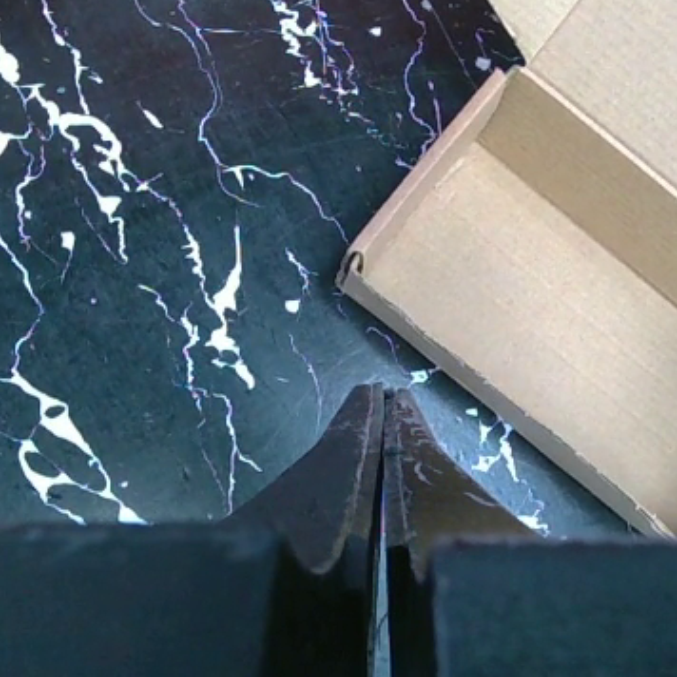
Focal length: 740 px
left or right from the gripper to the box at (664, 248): Right.
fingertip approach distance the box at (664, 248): 12.8 centimeters.
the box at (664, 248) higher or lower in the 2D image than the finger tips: Higher.
